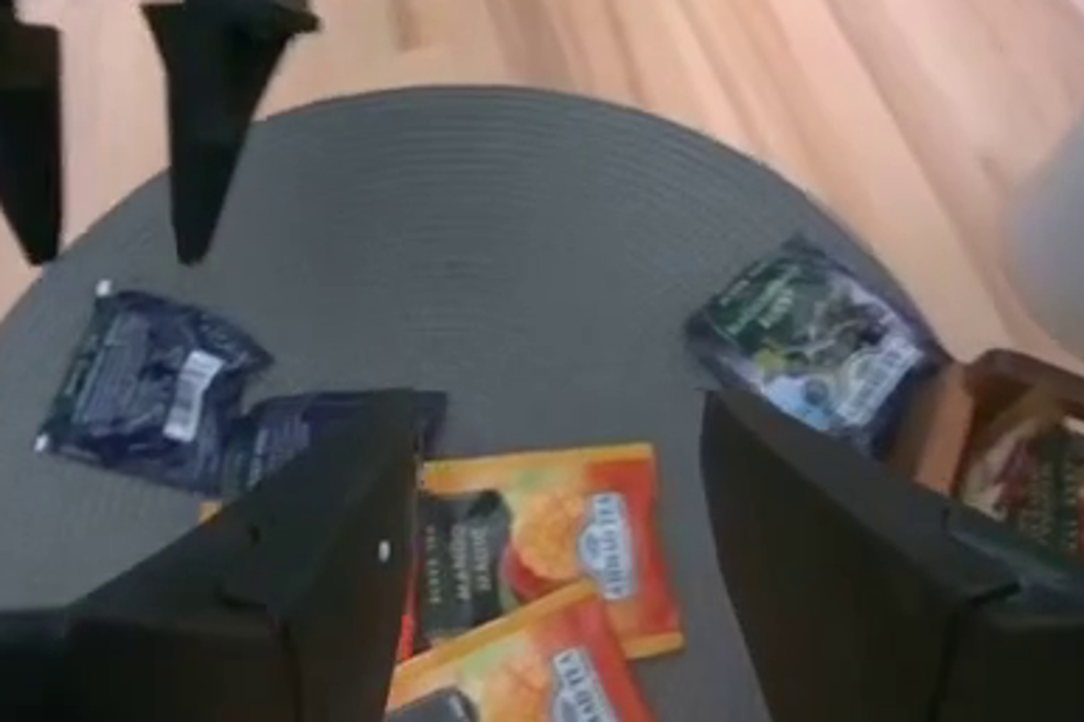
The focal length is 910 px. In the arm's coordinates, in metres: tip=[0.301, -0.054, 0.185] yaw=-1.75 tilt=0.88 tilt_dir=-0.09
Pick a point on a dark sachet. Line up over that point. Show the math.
Dark sachet: at (164, 366)
Spot straight below the gripper: (589, 639)
Gap right in the picture: about -0.148 m
Gap up in the picture: about 0.095 m
Picture right, in the arm's axes = (cos(yaw), sin(yaw)) = (cos(-1.75), sin(-1.75)) = (-0.178, -0.984)
Picture up, in the arm's axes = (-sin(yaw), cos(yaw)) = (0.984, -0.178)
Move = gap right * picture right + gap up * picture up = -0.148 * (-0.178, -0.984) + 0.095 * (0.984, -0.178) = (0.120, 0.129) m
Target = tip + move = (0.301, -0.054) + (0.120, 0.129) = (0.421, 0.075) m
Distance to move = sqrt(0.120^2 + 0.129^2) = 0.176 m
Lined up before moving (within 0.02 m)? 0.176 >= 0.02, so no
